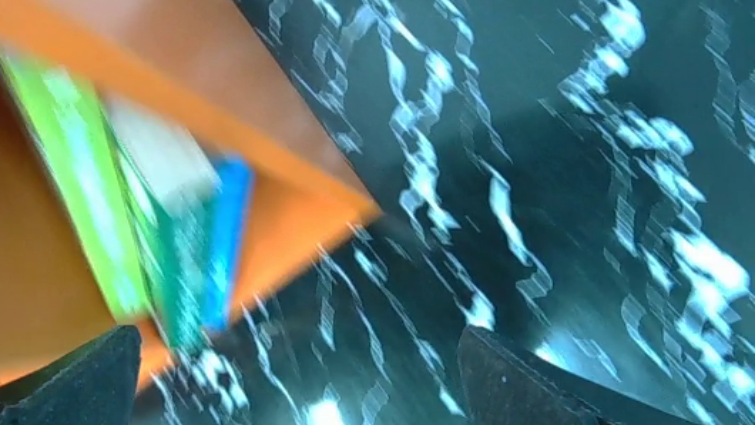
Moving sideways at a steady speed, the bright blue book at x=231, y=208 would exit the picture quickest by heading which way, left or right?
left

Suppose the bright blue book at x=231, y=208 stays put and the green book at x=60, y=106 gets nudged toward it. Seen from the camera, does the green book at x=60, y=106 slide right or left?
right

Does the green book at x=60, y=106 come before or after the image centre in a left-to-right scan?
before

